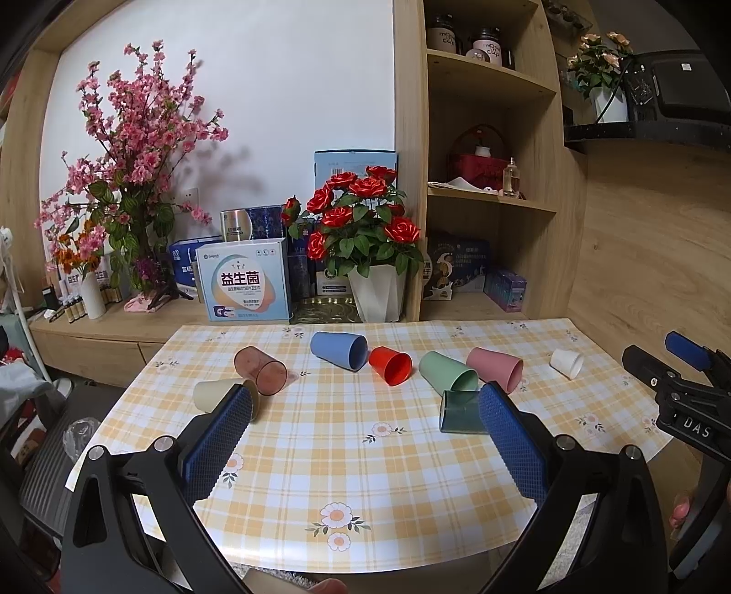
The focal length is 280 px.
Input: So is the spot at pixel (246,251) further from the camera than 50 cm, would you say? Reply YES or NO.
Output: YES.
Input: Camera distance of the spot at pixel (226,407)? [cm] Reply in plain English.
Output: Depth: 9.0 cm.
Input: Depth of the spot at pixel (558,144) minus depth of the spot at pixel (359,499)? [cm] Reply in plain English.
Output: Around 27.5 cm deeper.
